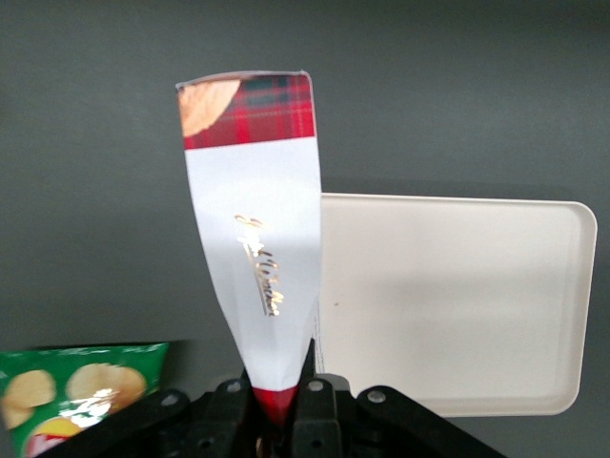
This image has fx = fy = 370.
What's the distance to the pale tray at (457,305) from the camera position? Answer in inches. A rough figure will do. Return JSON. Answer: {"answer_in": 18}
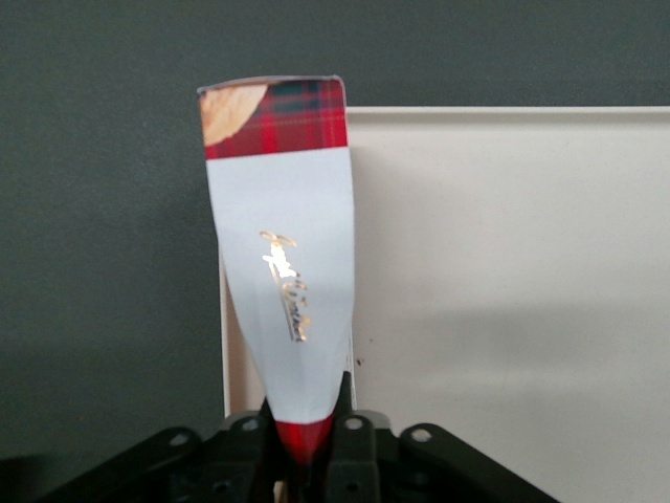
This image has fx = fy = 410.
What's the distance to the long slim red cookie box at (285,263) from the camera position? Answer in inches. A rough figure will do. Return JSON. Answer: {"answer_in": 4}
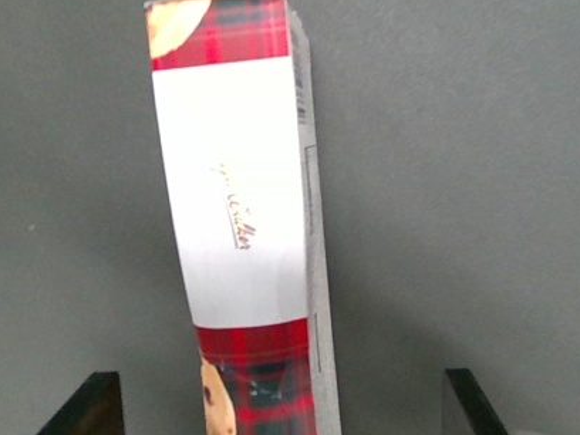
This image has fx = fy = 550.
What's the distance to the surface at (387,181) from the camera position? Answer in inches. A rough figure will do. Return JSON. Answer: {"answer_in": 9}
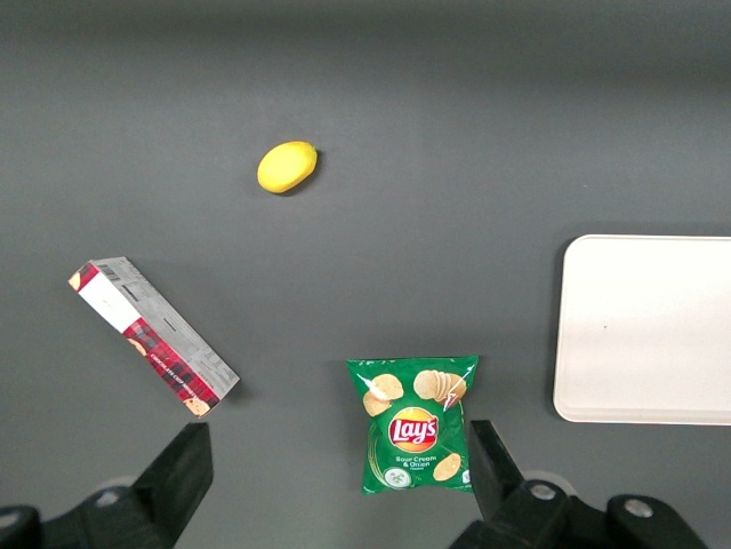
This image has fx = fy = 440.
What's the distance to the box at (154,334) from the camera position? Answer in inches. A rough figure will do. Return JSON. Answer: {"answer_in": 21}
